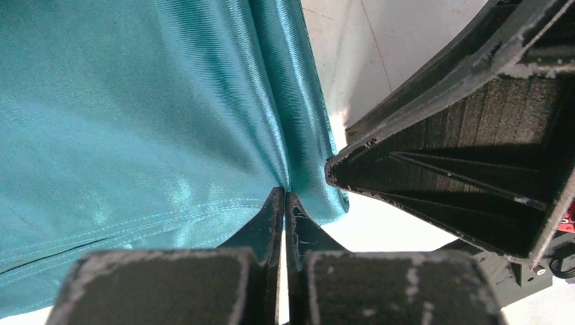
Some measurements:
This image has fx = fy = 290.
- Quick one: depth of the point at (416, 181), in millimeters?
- 113mm.
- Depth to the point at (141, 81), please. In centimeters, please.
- 12.7cm.
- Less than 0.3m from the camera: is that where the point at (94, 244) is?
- Yes.
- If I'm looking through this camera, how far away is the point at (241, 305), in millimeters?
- 32mm.
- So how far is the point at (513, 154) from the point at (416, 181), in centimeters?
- 3.2cm.
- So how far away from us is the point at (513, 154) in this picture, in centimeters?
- 9.0cm.
